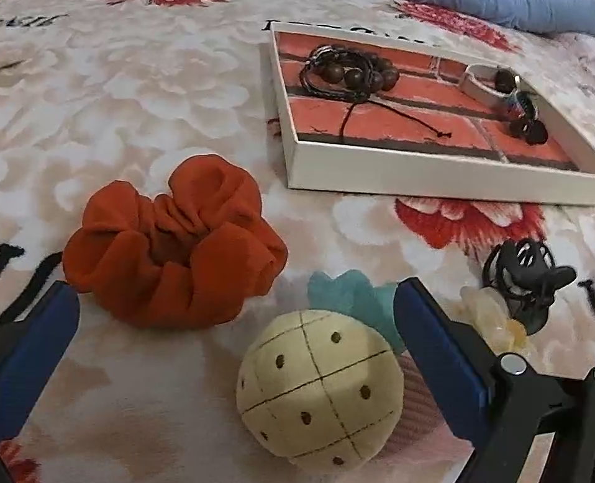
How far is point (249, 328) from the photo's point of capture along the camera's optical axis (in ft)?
0.553

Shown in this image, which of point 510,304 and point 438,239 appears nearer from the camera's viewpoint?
point 510,304

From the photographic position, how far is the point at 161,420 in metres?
0.131

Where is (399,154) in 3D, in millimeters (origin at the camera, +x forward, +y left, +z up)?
(218, -61, 49)

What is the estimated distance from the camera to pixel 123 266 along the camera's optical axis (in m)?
0.143

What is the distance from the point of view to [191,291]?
14.9cm

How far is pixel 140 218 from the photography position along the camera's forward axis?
0.164 meters

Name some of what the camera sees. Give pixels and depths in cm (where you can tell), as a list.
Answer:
- white tray (451, 172): 23.4 cm
- white bangle (482, 79)
- orange scrunchie (176, 258): 16.7 cm
- yellow pineapple-shaped plush clip (318, 390): 11.2 cm
- bead bracelet (348, 73)

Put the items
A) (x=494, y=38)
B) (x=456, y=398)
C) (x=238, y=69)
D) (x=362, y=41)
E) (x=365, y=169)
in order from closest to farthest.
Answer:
1. (x=456, y=398)
2. (x=365, y=169)
3. (x=238, y=69)
4. (x=362, y=41)
5. (x=494, y=38)

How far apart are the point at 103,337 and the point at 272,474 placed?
0.091 metres

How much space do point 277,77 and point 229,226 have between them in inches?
7.04

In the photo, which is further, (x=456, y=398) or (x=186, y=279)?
(x=186, y=279)

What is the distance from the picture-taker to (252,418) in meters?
0.122

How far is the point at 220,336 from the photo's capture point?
6.39 inches

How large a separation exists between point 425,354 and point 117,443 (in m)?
0.111

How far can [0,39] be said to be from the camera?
0.337 m

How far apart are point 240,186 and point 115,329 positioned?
86mm

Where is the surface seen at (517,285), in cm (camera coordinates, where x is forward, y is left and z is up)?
(18.0, -11.8, -2.8)
